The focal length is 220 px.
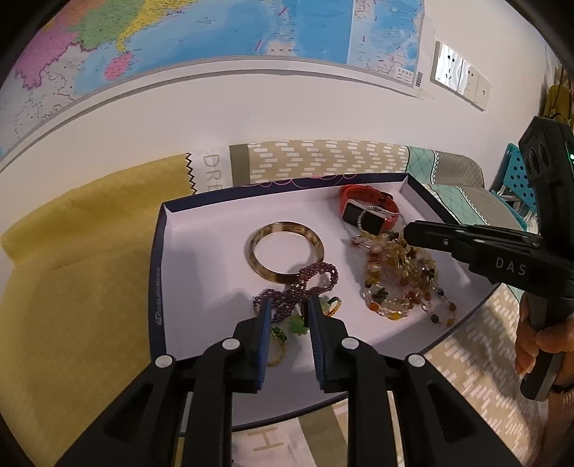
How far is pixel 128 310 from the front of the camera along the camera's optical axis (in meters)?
0.140

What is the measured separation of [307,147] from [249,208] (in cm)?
12.3

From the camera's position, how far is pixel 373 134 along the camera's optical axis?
0.297m

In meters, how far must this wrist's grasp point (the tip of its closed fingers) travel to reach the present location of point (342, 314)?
0.048

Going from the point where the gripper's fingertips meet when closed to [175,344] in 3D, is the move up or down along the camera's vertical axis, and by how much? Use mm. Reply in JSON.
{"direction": "down", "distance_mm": 29}

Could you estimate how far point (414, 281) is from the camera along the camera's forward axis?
0.516 ft

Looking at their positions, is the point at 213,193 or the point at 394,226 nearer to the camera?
the point at 213,193

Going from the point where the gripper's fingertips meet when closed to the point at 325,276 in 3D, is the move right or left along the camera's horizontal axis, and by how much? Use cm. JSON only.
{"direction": "right", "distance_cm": 3.1}

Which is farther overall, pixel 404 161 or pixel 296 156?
pixel 404 161

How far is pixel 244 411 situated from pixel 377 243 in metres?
0.160

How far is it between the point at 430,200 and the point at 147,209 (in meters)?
0.349

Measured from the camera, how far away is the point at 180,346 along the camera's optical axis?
0.415 feet

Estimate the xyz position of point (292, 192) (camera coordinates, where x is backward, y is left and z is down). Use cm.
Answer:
(-22.1, -0.5, -5.7)

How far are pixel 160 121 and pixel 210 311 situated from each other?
0.219 metres

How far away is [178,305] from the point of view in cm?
14.6

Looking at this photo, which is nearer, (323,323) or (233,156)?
(323,323)

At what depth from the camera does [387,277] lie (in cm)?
16.6

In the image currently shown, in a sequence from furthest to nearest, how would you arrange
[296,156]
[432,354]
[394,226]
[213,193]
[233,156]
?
1. [296,156]
2. [233,156]
3. [394,226]
4. [213,193]
5. [432,354]

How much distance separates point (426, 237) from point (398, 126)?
262 millimetres

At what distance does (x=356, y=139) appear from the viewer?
0.295 metres

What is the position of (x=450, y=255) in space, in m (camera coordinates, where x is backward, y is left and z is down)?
(-0.202, -0.186, 0.008)

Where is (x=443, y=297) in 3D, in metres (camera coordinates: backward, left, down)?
(-0.164, -0.145, 0.046)

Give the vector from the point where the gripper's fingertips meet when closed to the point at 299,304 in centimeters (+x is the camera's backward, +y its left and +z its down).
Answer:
(-2.2, -0.9, 0.5)

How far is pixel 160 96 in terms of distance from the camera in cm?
17.3

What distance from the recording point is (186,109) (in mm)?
197

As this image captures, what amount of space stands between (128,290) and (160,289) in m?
0.052

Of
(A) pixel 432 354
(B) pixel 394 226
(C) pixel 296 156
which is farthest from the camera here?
(C) pixel 296 156
